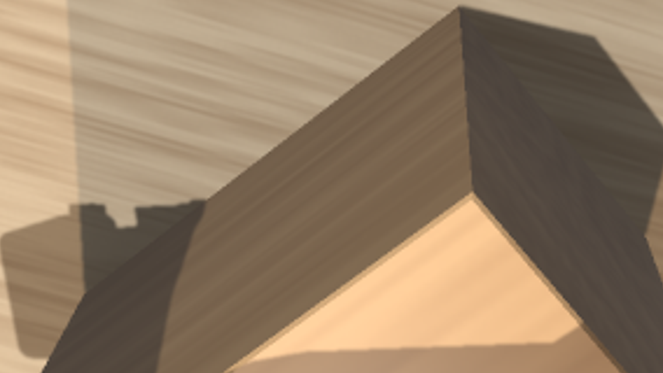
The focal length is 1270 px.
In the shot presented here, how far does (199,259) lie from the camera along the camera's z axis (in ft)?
0.48

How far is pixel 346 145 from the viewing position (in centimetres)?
14.1

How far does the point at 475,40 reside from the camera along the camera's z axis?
0.492 feet

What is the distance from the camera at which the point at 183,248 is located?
15.7cm

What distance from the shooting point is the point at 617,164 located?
0.16 metres

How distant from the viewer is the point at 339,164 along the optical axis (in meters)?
0.14

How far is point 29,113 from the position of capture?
16.7 cm

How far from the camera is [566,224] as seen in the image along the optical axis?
126 mm
